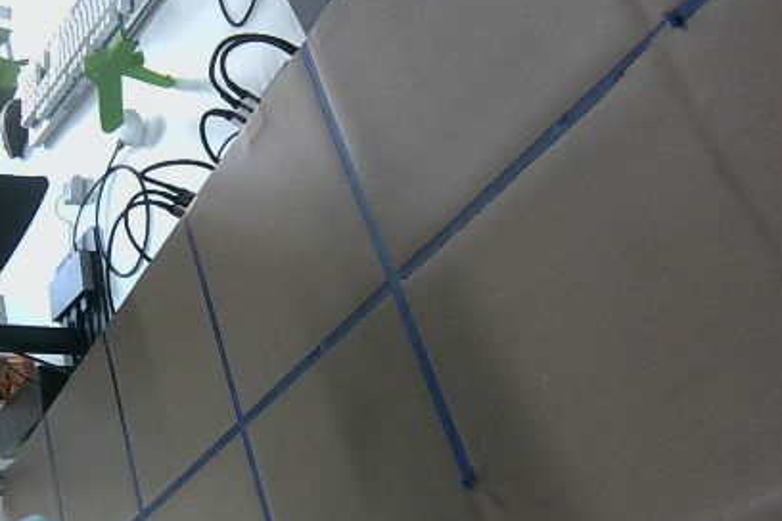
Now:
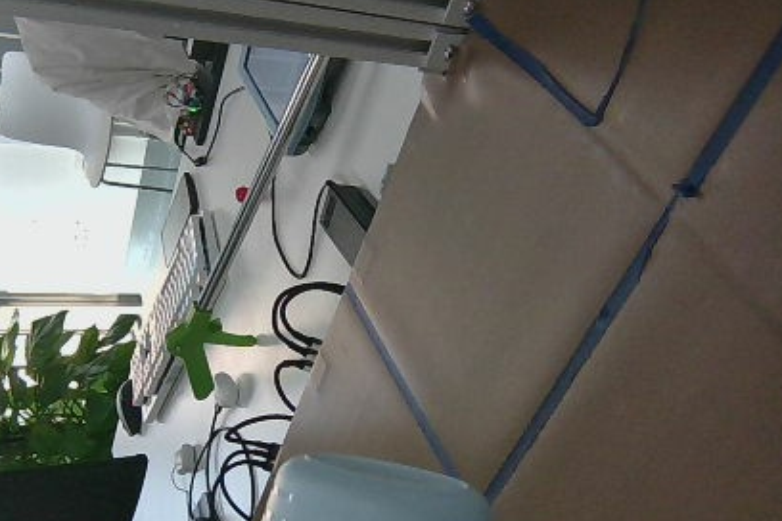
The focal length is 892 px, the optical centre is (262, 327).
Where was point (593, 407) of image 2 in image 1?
[531, 202]
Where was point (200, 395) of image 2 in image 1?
[107, 128]
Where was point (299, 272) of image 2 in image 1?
[237, 21]
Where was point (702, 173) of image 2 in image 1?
[694, 6]
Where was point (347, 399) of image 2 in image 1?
[281, 157]
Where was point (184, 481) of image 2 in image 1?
[71, 212]
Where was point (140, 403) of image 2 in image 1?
[29, 125]
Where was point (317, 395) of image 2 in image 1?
[248, 149]
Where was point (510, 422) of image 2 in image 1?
[447, 204]
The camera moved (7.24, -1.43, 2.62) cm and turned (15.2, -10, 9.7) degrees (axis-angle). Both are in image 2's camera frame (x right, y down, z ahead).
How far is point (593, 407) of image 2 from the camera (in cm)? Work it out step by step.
Same point in image 1: (531, 202)
Lens distortion: small
With the camera's turn undone = (531, 202) rotated by (-15.2, 10, -9.7) degrees = (702, 379)
Shift in x = 702 - 593 = 109 px
Pixels from centre = 702 - 262 = 440 px
Depth = (focal length · move right - pixels from centre · move ahead) / shift = (892 · 7.24 - 440 · 2.62) / 109 = (6458.08 - 1152.8) / 109 = 5305.28 / 109 = 48.7 cm
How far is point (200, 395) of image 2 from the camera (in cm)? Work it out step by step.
Same point in image 1: (107, 128)
Lens distortion: small
With the camera's turn undone = (107, 128) rotated by (-15.2, 10, -9.7) degrees = (256, 383)
Shift in x = 256 - 200 = 56 px
Pixels from centre = 256 - 262 = -6 px
Depth = (focal length · move right - pixels from centre · move ahead) / shift = (892 · 7.24 - (-6) · 2.62) / 56 = (6458.08 - (-15.72)) / 56 = 6473.8 / 56 = 115.6 cm
